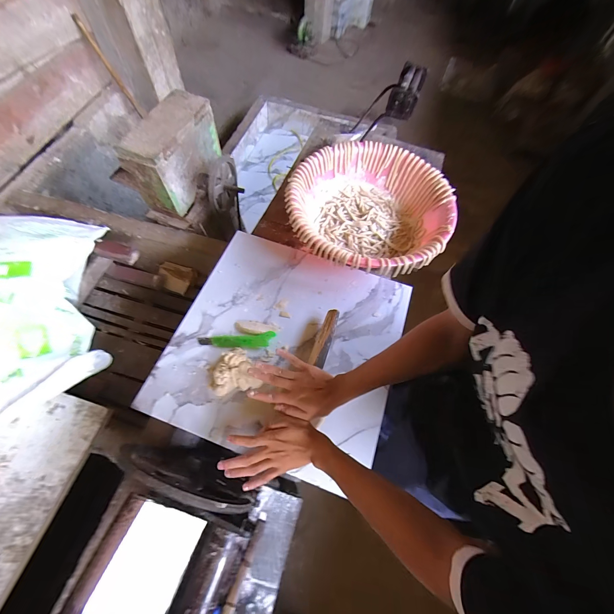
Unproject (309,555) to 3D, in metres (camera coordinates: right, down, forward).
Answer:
(0.011, 1.001, 1.103)

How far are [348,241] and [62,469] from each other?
3.084 ft

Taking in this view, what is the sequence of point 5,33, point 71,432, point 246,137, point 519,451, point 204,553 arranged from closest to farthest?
point 519,451 < point 204,553 < point 71,432 < point 5,33 < point 246,137

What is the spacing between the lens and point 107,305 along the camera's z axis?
1072 millimetres

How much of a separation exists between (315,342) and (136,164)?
76.3cm

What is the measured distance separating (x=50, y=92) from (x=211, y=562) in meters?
1.853

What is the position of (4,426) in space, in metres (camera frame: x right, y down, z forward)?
(-0.785, 0.310, 0.710)

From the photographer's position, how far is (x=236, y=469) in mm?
465

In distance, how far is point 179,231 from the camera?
3.324 feet

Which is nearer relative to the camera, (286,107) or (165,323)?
(165,323)

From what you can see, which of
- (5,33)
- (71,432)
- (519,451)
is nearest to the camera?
(519,451)

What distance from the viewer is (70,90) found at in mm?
1284

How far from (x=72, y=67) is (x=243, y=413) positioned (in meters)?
1.784

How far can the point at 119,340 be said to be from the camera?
1.008 m

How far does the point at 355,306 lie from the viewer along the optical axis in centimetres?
68.2

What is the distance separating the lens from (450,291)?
377 millimetres

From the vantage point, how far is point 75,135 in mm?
1321

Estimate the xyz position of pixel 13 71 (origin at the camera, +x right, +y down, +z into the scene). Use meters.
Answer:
(-1.131, -0.907, 1.053)

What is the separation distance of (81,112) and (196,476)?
1.779 meters

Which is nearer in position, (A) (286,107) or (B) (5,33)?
(B) (5,33)

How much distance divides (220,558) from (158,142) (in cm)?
102.2

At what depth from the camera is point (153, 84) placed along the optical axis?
1448 mm

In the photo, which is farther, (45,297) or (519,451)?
(45,297)
